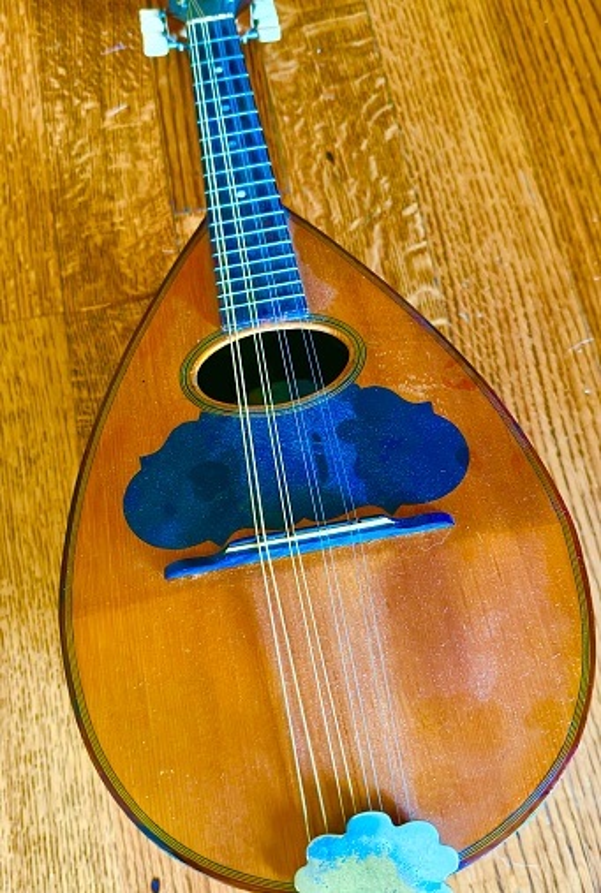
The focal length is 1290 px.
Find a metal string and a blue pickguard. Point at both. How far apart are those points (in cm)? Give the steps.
Metal string: pixel (256, 487), depth ≈ 55.5 cm
Blue pickguard: pixel (311, 448), depth ≈ 56.0 cm
Offset in the image plane ≈ 2.9 cm
Depth offset = 56.0 - 55.5 = 0.5 cm
Straight-line distance = sqrt(offset in the image plane^2 + depth offset^2) = sqrt(2.9^2 + 0.5^2) = 2.9 cm
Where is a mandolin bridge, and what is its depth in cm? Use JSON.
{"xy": [305, 541], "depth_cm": 54.3}
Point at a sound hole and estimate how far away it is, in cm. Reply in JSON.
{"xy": [274, 367], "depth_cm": 61.4}
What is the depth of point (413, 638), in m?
0.529
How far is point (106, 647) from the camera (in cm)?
53.4
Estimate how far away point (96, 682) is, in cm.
52.9
